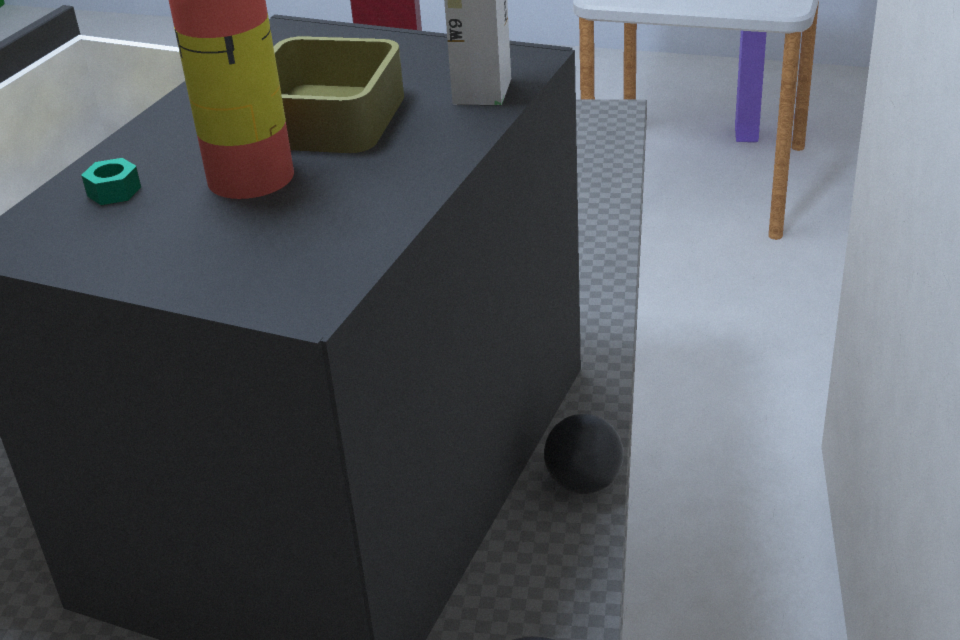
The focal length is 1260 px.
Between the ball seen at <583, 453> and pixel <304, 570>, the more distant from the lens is the ball seen at <583, 453>.
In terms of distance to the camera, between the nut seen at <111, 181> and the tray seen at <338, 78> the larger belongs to the tray.
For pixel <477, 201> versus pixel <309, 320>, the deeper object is pixel <477, 201>.
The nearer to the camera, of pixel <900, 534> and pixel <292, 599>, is pixel <292, 599>.
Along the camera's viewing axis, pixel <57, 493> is 35.7 in out.
